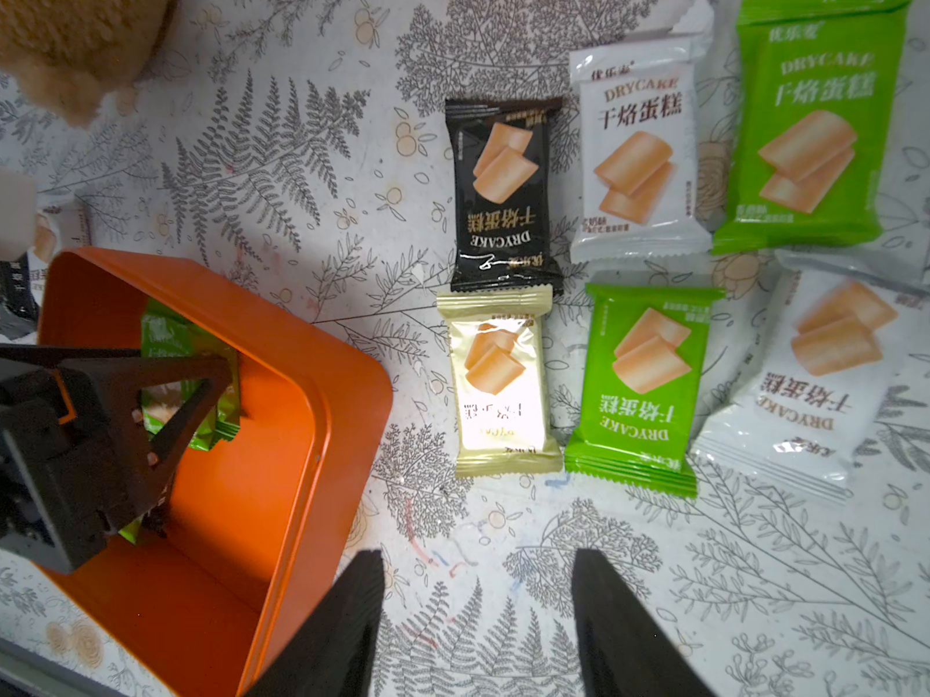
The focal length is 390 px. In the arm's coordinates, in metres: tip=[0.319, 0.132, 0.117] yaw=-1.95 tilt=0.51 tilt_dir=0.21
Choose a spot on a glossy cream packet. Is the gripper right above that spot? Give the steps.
Glossy cream packet: at (508, 441)
Going straight down, the gripper lands at: (537, 458)
Gap right in the image ≈ -0.013 m
Gap up in the image ≈ 0.007 m
Image right, in the arm's axes = (cos(yaw), sin(yaw)) = (cos(-1.95), sin(-1.95)) = (-0.370, -0.929)
Image up, in the arm's axes = (-sin(yaw), cos(yaw)) = (0.929, -0.370)
Move = gap right × image right + gap up × image up = -0.013 × (-0.370, -0.929) + 0.007 × (0.929, -0.370) = (0.011, 0.009) m
Goal = tip + move = (0.319, 0.132) + (0.011, 0.009) = (0.330, 0.141) m
Distance to move = √(0.011² + 0.009²) = 0.014 m
Lined up (within 0.02 m)? 0.014 < 0.02, so yes
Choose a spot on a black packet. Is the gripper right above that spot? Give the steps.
Black packet: at (504, 257)
Going straight down, the gripper lands at: (537, 458)
Gap right in the image ≈ -0.015 m
Gap up in the image ≈ 0.086 m
Image right, in the arm's axes = (cos(yaw), sin(yaw)) = (cos(-1.95), sin(-1.95)) = (-0.370, -0.929)
Image up, in the arm's axes = (-sin(yaw), cos(yaw)) = (0.929, -0.370)
Move = gap right × image right + gap up × image up = -0.015 × (-0.370, -0.929) + 0.086 × (0.929, -0.370) = (0.085, -0.018) m
Goal = tip + move = (0.319, 0.132) + (0.085, -0.018) = (0.404, 0.114) m
Distance to move = √(0.085² + (-0.018)²) = 0.087 m
Lined up (within 0.02 m)? 0.087 ≥ 0.02, so no
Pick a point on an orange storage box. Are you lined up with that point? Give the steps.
Orange storage box: at (206, 599)
Going straight down, the gripper lands at: (537, 458)
Gap right in the image ≈ -0.213 m
Gap up in the image ≈ -0.109 m
Image right, in the arm's axes = (cos(yaw), sin(yaw)) = (cos(-1.95), sin(-1.95)) = (-0.370, -0.929)
Image up, in the arm's axes = (-sin(yaw), cos(yaw)) = (0.929, -0.370)
Move = gap right × image right + gap up × image up = -0.213 × (-0.370, -0.929) + (-0.109) × (0.929, -0.370) = (-0.022, 0.238) m
Goal = tip + move = (0.319, 0.132) + (-0.022, 0.238) = (0.297, 0.370) m
Distance to move = √((-0.022)² + 0.238²) = 0.239 m
Lined up (within 0.02 m)? 0.239 ≥ 0.02, so no
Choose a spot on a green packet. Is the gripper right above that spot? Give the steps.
Green packet: at (822, 51)
Going straight down, the gripper lands at: (537, 458)
Gap right in the image ≈ 0.099 m
Gap up in the image ≈ 0.146 m
Image right, in the arm's axes = (cos(yaw), sin(yaw)) = (cos(-1.95), sin(-1.95)) = (-0.370, -0.929)
Image up, in the arm's axes = (-sin(yaw), cos(yaw)) = (0.929, -0.370)
Move = gap right × image right + gap up × image up = 0.099 × (-0.370, -0.929) + 0.146 × (0.929, -0.370) = (0.099, -0.146) m
Goal = tip + move = (0.319, 0.132) + (0.099, -0.146) = (0.418, -0.014) m
Distance to move = √(0.099² + (-0.146)²) = 0.176 m
Lined up (within 0.02 m)? 0.176 ≥ 0.02, so no
